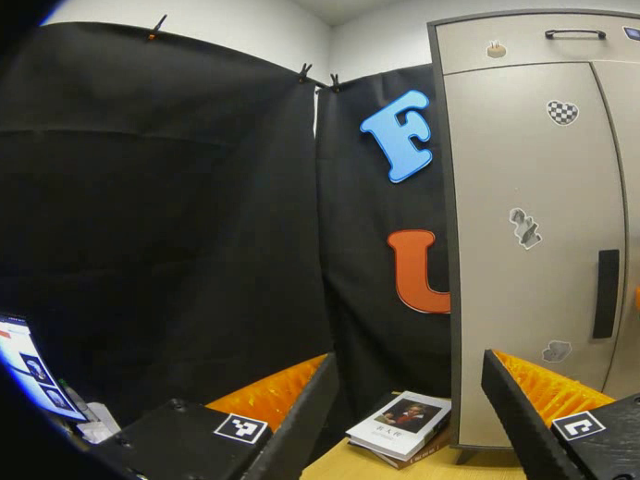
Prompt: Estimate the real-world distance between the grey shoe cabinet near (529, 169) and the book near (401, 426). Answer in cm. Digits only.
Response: 72.3

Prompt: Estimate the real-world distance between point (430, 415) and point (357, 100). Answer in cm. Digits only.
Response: 119.1

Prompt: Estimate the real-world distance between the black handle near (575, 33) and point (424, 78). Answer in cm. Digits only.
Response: 66.2

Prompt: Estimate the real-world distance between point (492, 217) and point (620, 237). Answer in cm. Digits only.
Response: 19.7

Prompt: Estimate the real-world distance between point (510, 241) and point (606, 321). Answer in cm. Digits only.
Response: 19.9

